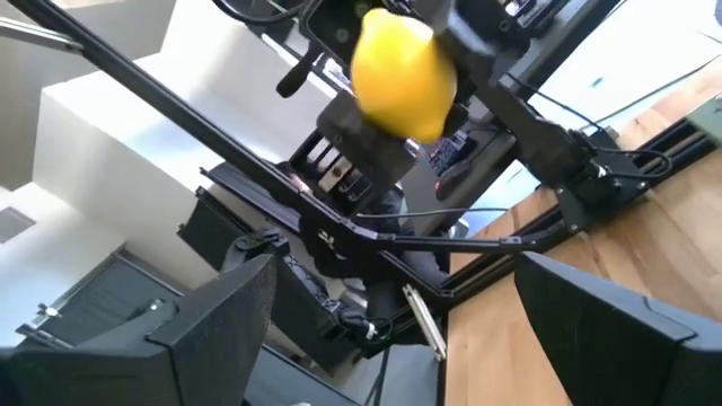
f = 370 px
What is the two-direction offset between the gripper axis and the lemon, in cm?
0.4 centimetres to the right and 5.4 centimetres up.
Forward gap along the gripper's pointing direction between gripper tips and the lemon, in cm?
5.2 centimetres.
